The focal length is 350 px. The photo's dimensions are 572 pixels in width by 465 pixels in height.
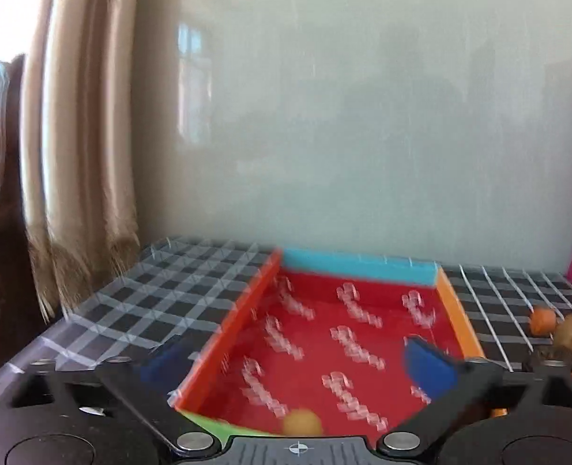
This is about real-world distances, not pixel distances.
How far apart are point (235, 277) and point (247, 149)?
0.230 m

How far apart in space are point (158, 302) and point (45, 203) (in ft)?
0.986

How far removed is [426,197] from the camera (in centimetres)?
51.7

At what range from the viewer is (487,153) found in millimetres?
477

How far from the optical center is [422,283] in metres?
0.337

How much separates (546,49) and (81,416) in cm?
67.7

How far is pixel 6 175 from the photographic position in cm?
51.6

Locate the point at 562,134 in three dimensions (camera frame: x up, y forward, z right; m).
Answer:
(0.171, 0.433, 0.453)

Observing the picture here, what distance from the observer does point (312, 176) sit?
551 mm

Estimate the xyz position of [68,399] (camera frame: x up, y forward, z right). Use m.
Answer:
(-0.039, 0.065, -0.053)

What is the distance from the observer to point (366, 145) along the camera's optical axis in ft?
1.706

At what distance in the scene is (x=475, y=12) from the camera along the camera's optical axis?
0.420m

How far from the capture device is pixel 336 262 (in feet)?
1.175

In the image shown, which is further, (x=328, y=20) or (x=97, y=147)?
(x=97, y=147)

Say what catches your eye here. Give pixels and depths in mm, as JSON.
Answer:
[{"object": "shallow red cardboard box", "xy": [346, 330], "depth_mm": 322}, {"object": "small yellowish round fruit", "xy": [302, 422], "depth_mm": 202}]

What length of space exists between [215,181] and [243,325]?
14.75 inches

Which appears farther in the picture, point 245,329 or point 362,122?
point 362,122
